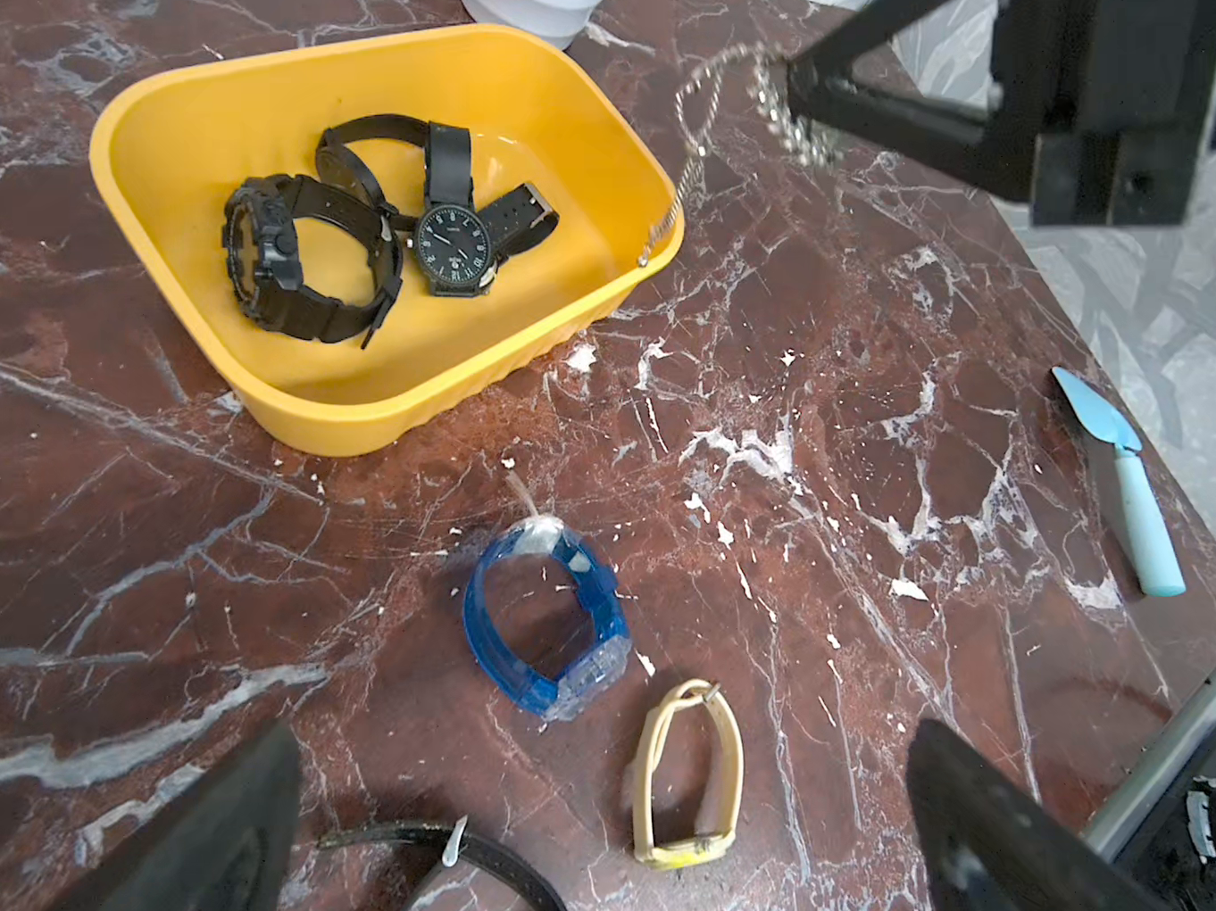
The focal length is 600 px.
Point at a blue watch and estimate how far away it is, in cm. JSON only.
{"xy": [555, 699], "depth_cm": 23.3}
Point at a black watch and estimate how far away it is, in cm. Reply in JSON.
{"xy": [282, 304], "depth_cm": 25.1}
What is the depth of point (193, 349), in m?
0.26
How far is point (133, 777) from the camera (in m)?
0.20
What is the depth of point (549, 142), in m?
0.38
